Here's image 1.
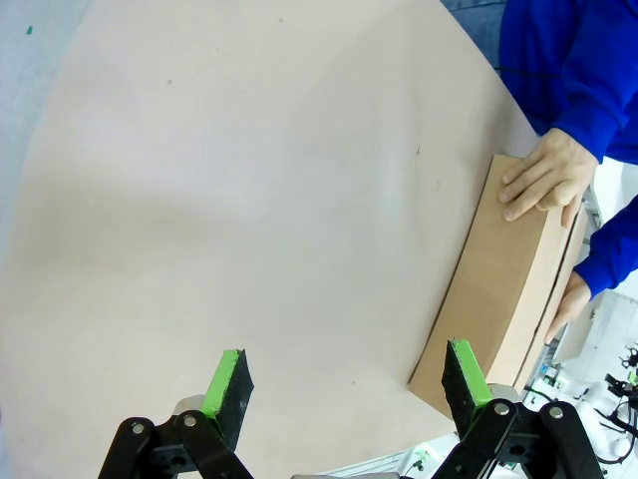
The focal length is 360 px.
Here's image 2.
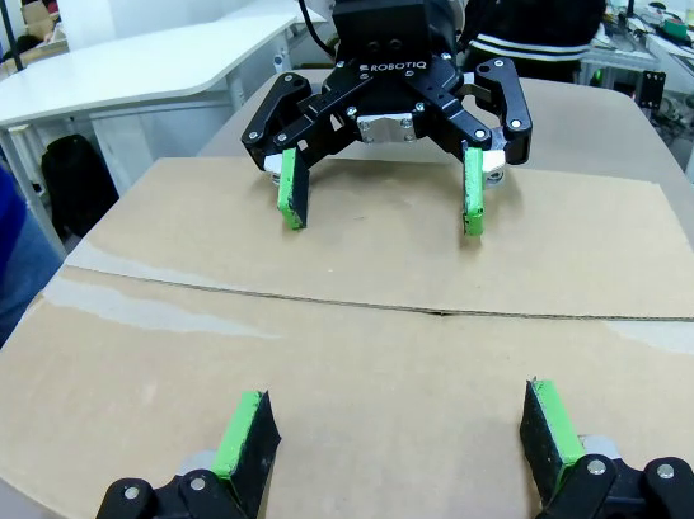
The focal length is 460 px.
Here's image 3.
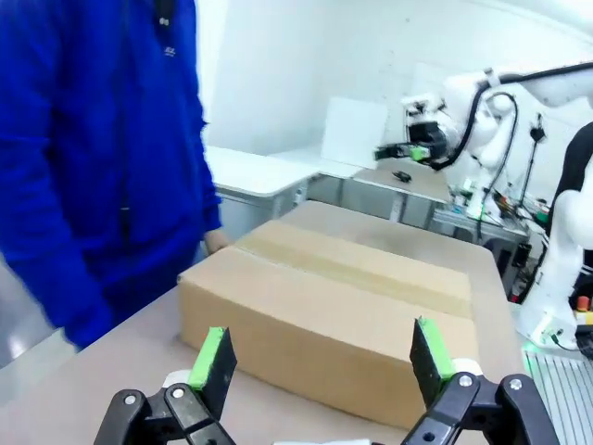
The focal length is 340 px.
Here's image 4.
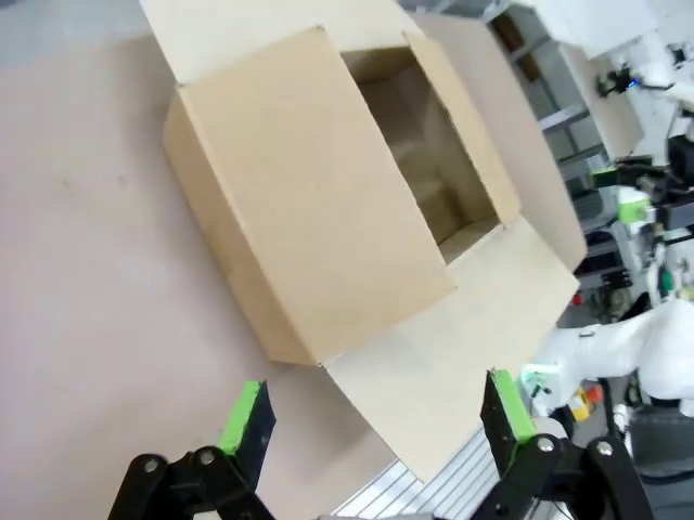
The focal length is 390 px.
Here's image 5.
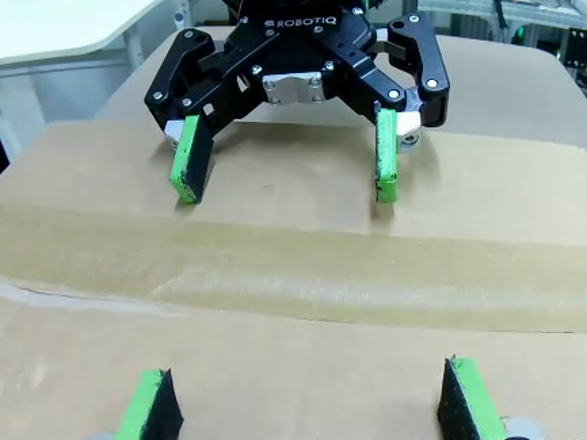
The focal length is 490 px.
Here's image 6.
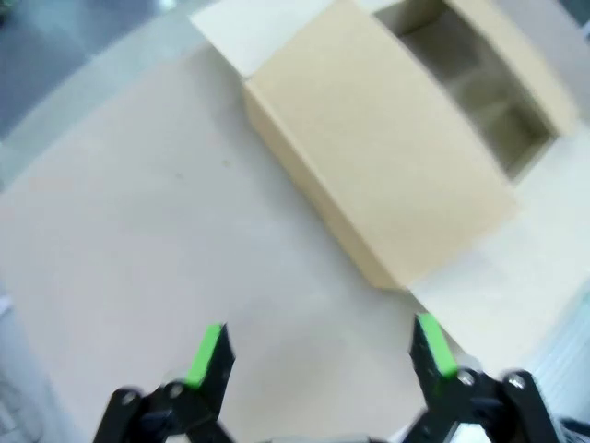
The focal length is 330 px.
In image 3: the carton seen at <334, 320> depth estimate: 34.7 centimeters
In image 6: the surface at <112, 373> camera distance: 34.6 centimeters
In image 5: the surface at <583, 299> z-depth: 16.5 centimeters
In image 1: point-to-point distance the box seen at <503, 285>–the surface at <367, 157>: 23.8 centimeters
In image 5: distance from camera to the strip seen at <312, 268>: 20.0 centimeters
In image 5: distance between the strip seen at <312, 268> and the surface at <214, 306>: 4.2 centimeters
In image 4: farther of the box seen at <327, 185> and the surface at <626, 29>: The surface at <626, 29>
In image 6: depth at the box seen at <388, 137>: 25.5 centimeters
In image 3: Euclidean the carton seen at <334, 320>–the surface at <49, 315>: 37.8 centimeters
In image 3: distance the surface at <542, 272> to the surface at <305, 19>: 270.2 centimeters
